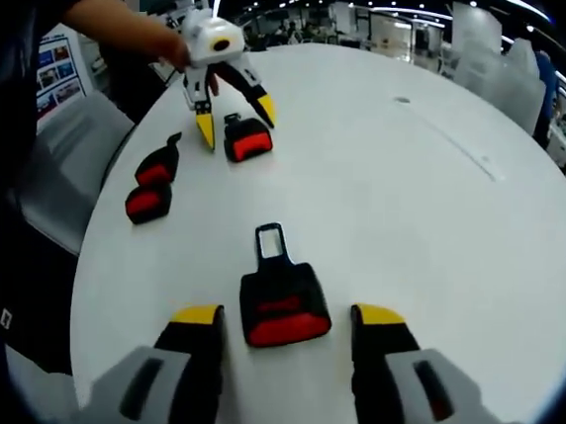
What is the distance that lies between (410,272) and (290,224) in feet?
0.343

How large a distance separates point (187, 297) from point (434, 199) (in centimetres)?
24.3

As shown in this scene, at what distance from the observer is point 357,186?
0.193 m

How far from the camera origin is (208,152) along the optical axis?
10.49 inches

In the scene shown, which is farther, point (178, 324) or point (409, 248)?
point (409, 248)

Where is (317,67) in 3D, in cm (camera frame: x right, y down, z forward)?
(11.5, -48.0, 56.6)

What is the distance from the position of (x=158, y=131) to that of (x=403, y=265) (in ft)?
1.570

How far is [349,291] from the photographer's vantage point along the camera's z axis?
5.15 inches

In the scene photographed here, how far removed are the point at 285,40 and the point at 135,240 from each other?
651.6cm

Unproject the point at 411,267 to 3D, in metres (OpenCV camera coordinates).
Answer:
(0.098, 0.042, 0.133)

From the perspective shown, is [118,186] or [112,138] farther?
[112,138]

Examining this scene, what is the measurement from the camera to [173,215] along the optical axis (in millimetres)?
197

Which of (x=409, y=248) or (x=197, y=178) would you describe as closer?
(x=409, y=248)

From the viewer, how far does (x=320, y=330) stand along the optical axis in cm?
9.3

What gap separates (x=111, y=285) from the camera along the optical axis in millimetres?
148

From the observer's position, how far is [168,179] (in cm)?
22.2

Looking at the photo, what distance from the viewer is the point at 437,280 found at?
0.399 ft

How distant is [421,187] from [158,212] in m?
0.271

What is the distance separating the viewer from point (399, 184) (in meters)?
0.188

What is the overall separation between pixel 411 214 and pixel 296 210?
0.106m

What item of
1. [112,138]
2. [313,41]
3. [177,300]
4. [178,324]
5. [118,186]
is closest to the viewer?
[178,324]

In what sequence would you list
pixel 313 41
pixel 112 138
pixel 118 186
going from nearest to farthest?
1. pixel 118 186
2. pixel 112 138
3. pixel 313 41

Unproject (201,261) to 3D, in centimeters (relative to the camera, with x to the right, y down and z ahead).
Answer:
(-6.7, 4.1, 15.9)
